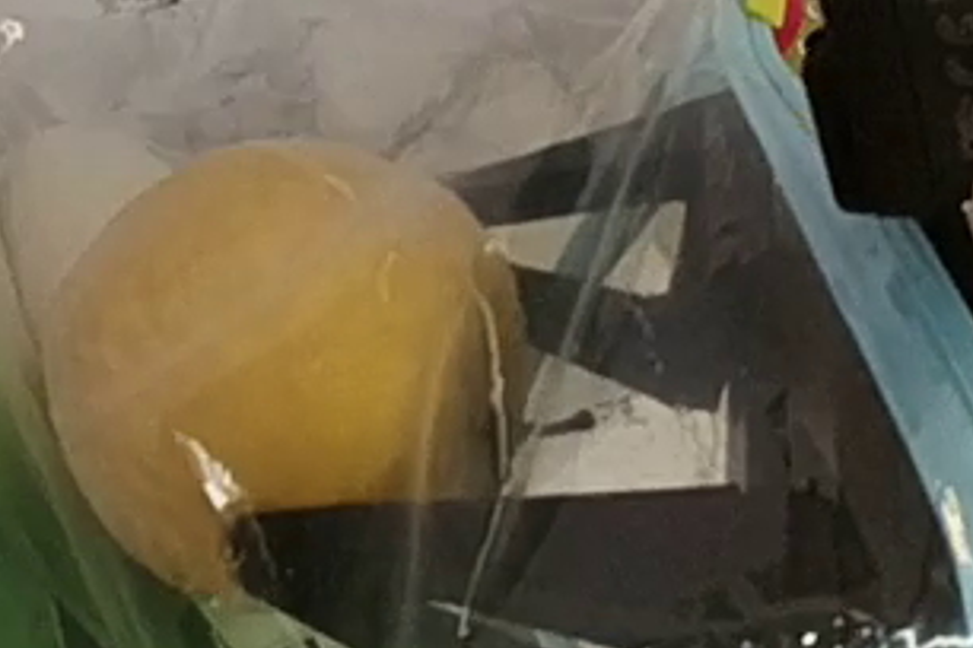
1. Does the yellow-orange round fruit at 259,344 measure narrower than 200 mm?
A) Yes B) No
A
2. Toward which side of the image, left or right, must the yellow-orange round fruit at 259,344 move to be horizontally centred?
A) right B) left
A
